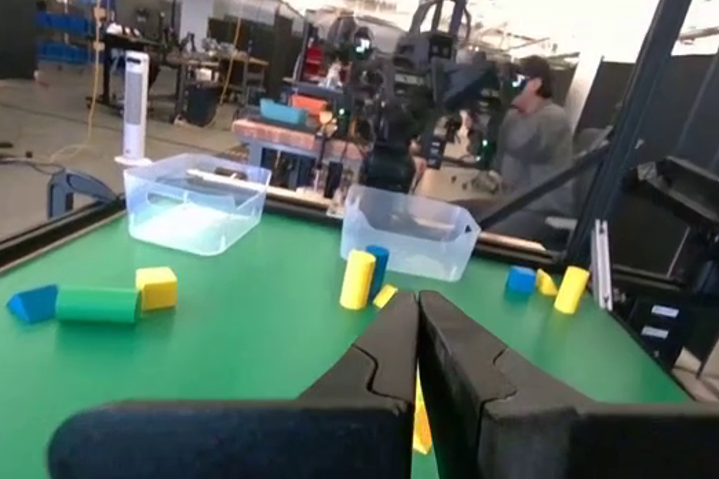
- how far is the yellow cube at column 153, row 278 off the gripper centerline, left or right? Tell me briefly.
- Around 23.1 cm left.
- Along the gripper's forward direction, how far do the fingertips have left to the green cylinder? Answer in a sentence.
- The green cylinder is 24.3 cm ahead.
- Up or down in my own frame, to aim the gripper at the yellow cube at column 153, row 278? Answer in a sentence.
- The gripper should go down.
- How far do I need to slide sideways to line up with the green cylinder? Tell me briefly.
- Should be 26.4 cm left.
